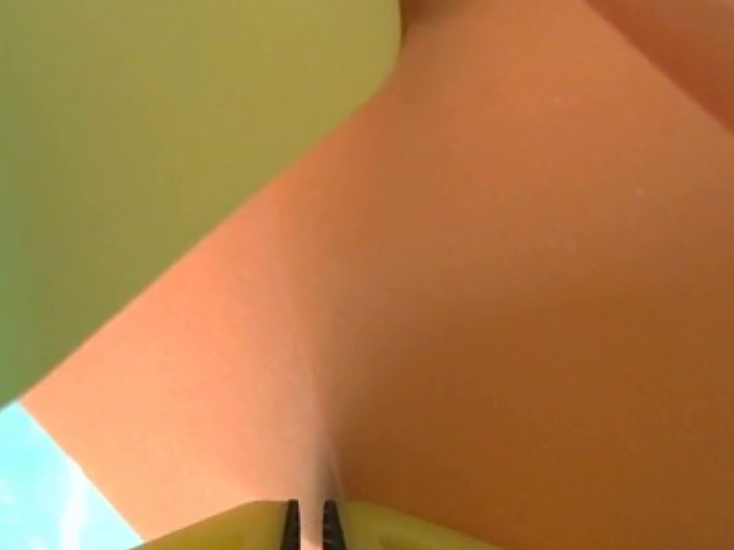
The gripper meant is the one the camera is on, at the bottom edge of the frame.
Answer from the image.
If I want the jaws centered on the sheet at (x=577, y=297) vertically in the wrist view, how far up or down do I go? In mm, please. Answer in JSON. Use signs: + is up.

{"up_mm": 37}

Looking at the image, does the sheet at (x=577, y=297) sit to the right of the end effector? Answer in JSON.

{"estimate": true}

